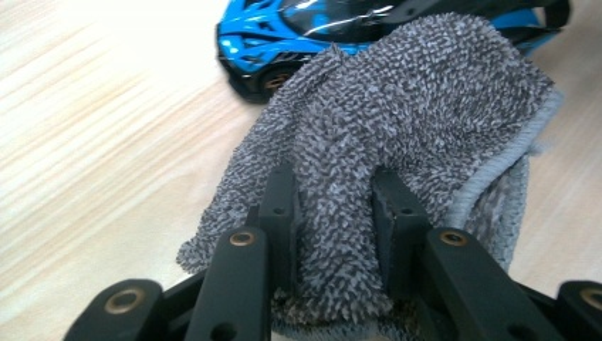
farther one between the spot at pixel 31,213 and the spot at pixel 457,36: The spot at pixel 31,213.
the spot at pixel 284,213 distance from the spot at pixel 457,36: 7.2 centimetres.
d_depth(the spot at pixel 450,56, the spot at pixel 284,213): 2.0 centimetres.
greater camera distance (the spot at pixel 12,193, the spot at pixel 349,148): The spot at pixel 12,193.
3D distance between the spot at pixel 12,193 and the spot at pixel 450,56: 17.6 centimetres.
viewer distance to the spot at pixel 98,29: 16.7 centimetres.
